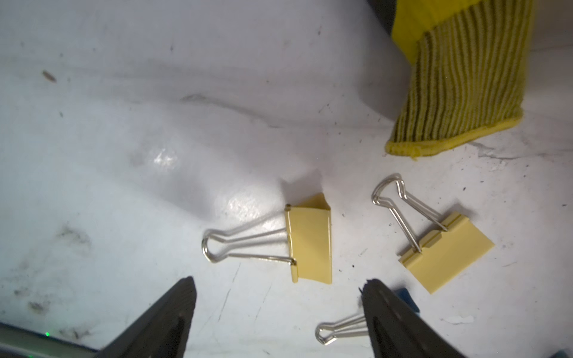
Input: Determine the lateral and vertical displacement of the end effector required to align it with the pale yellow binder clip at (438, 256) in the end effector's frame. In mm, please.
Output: right by 109 mm, down by 21 mm
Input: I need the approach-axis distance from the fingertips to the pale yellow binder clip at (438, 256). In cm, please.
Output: 3.8 cm
